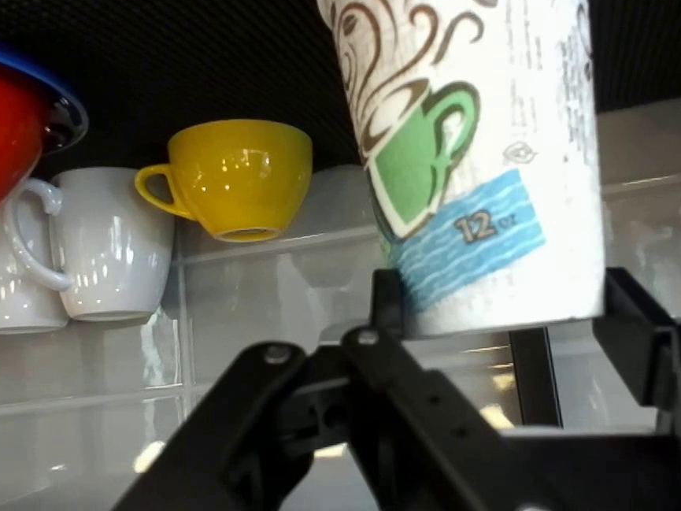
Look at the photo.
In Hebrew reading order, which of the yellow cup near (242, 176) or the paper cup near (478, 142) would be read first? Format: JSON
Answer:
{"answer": "the paper cup"}
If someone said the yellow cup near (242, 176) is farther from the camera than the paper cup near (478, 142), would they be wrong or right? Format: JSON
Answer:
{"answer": "right"}
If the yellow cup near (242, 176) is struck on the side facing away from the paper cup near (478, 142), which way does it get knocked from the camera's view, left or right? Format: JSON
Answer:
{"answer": "right"}
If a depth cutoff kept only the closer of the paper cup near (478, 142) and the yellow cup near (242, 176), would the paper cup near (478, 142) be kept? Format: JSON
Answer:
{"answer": "yes"}
